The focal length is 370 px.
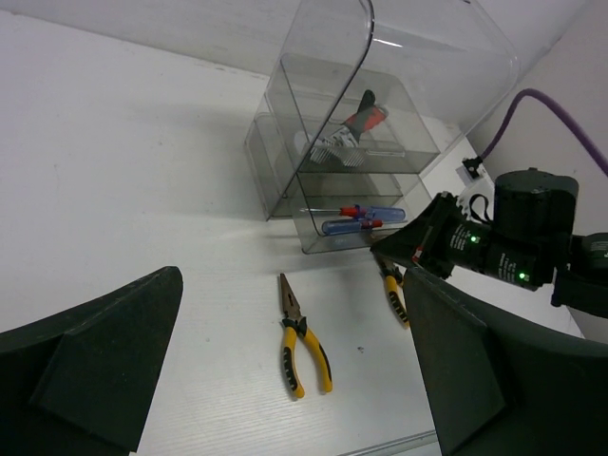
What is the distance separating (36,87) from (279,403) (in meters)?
0.539

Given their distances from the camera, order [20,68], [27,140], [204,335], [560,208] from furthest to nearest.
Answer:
[20,68] > [27,140] > [204,335] > [560,208]

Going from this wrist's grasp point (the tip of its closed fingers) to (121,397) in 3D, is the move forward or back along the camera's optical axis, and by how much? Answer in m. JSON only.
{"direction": "back", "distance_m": 0.047}

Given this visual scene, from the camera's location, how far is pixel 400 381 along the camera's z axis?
1.640 ft

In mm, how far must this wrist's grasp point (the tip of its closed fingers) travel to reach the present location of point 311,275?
389

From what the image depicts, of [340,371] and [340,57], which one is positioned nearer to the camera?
[340,57]

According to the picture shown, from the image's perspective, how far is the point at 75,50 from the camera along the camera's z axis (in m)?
0.585

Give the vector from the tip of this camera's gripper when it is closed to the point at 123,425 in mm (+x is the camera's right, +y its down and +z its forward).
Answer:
(-46, 38, -46)

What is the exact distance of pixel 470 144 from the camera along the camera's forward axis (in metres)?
1.024

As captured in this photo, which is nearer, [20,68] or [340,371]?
[340,371]

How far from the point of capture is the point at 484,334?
0.273ft

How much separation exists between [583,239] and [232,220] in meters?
0.417

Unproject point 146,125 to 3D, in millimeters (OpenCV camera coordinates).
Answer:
(-243, -163, 561)

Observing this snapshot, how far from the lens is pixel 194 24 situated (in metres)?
0.650

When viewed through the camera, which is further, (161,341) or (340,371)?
(340,371)

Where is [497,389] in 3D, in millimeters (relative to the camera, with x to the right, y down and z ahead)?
(40, 33, 77)

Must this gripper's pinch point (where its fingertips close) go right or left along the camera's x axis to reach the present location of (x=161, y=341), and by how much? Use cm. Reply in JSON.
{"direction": "left", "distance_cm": 4.5}

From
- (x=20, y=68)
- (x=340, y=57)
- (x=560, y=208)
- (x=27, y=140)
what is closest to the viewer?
(x=560, y=208)

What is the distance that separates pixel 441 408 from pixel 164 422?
34.0 centimetres

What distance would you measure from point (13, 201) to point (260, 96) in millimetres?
447

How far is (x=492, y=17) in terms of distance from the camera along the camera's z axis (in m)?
0.759

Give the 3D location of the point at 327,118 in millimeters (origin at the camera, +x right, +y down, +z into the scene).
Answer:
(23, -128, 413)

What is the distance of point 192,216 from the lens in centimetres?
50.8

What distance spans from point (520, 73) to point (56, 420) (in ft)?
3.533

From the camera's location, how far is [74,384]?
3.22 inches

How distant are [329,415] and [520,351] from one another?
1.356 ft

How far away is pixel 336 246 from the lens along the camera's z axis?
0.531 m
